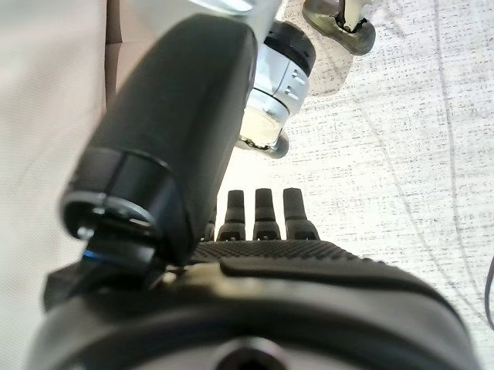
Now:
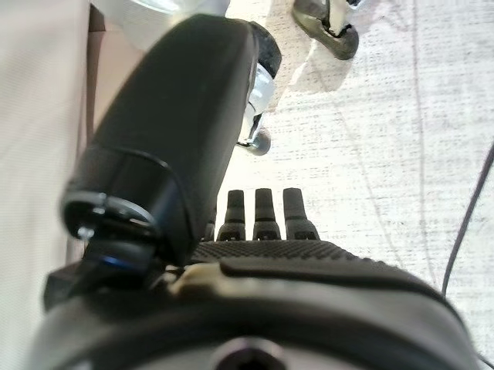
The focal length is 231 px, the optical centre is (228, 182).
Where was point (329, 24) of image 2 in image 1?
[343, 20]
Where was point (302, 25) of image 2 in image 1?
[314, 24]
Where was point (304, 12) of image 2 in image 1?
[316, 11]
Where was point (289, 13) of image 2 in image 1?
[300, 14]
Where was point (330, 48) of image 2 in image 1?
[345, 45]
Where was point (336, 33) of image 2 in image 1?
[351, 28]
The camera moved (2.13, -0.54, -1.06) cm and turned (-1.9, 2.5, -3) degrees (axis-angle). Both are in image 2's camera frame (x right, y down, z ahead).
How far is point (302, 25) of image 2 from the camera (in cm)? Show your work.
Same point in image 1: (314, 24)
Lens distortion: small
Corrected for the turn = (314, 24) rotated by (1.9, -2.5, 3) degrees = (313, 20)
Shift in x = 313 - 302 = 11 px
Pixels from centre = 313 - 228 = 85 px
Depth = (focal length * move right - pixels from centre * move ahead) / shift = (231 * 2.13 - 85 * (-1.06)) / 11 = (492.03 - (-90.1)) / 11 = 582.13 / 11 = 52.9 cm
